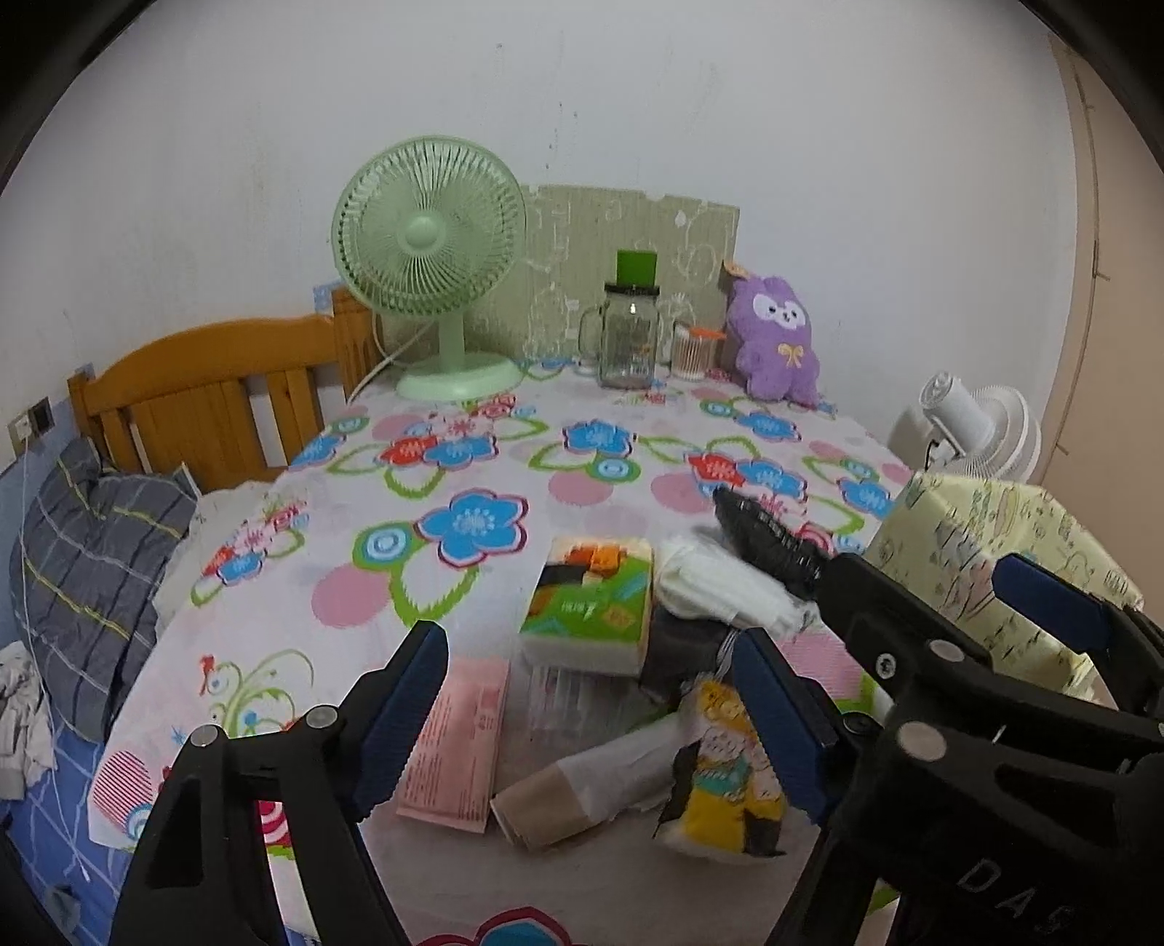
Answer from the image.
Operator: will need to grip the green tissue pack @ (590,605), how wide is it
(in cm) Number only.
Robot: 5.4
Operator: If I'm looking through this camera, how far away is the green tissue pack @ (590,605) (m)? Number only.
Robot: 0.196
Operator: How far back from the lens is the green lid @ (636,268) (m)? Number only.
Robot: 0.503
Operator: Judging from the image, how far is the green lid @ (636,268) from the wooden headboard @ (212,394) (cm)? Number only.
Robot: 77.9
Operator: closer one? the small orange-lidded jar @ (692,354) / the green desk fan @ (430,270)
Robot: green desk fan
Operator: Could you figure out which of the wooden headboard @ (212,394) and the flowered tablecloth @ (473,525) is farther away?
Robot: wooden headboard
